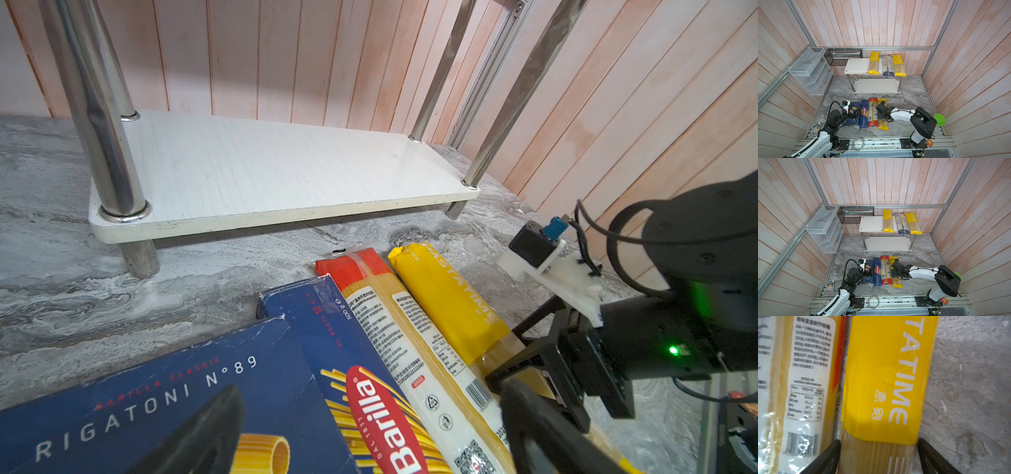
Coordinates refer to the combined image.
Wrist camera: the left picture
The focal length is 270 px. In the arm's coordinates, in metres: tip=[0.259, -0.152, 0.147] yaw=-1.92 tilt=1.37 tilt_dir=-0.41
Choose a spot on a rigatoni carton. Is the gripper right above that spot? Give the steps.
Rigatoni carton: pixel (143, 394)
Going straight down, the gripper lands at: (331, 459)
Gap right in the image ≈ -0.096 m
Gap up in the image ≈ 0.019 m
Image right, in the arm's axes = (cos(yaw), sin(yaw)) = (cos(-1.92), sin(-1.92)) = (-0.342, -0.940)
Image up, in the arm's axes = (-sin(yaw), cos(yaw)) = (0.940, -0.342)
Move = gap right · image right + gap up · image up = -0.096 · (-0.342, -0.940) + 0.019 · (0.940, -0.342) = (0.051, 0.084) m
Goal = tip + move = (0.259, -0.152) + (0.051, 0.084) = (0.310, -0.068) m
Distance to move = √(0.051² + 0.084²) = 0.098 m
Lined up (within 0.02 m)? 0.098 ≥ 0.02, so no
